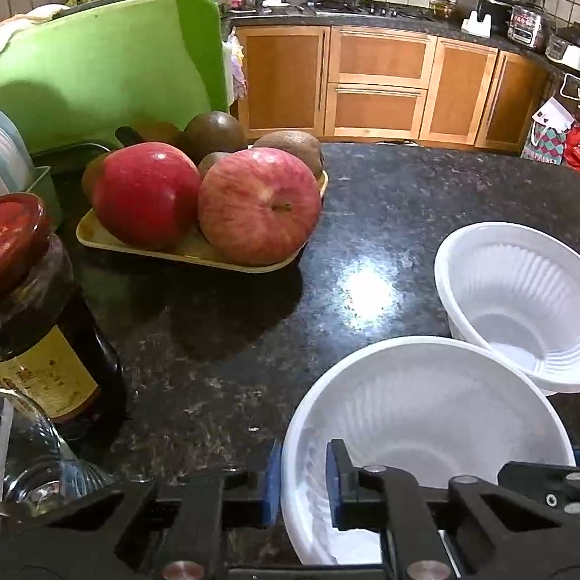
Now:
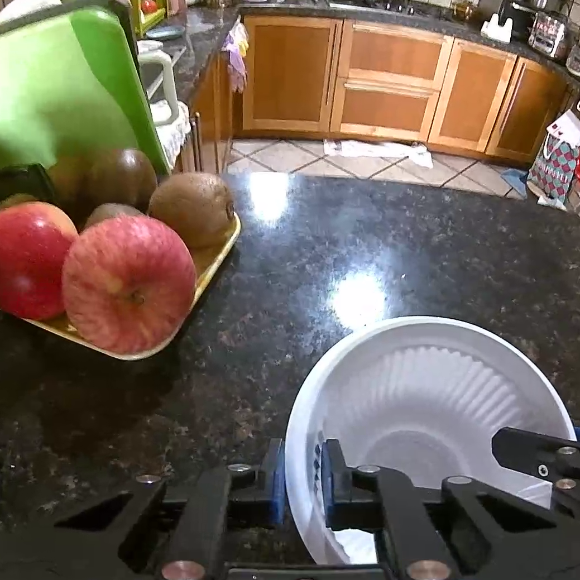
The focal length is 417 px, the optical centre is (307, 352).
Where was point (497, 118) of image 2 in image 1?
[484, 111]
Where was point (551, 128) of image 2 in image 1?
[536, 116]
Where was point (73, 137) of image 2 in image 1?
[153, 110]
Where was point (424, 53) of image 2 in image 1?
[410, 54]
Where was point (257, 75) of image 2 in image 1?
[250, 85]
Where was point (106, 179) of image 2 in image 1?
[207, 135]
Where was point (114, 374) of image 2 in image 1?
[244, 288]
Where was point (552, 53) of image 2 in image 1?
[532, 43]
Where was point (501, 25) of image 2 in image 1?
[480, 21]
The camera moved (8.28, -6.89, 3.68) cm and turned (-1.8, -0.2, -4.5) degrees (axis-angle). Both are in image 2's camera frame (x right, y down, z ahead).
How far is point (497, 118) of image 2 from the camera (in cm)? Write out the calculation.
Match in image 1: (484, 111)
Lens distortion: too large to triangulate
Depth ~ 204.4 cm
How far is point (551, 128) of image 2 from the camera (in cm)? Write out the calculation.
Match in image 1: (536, 116)
Lens distortion: too large to triangulate
Depth ~ 180.0 cm
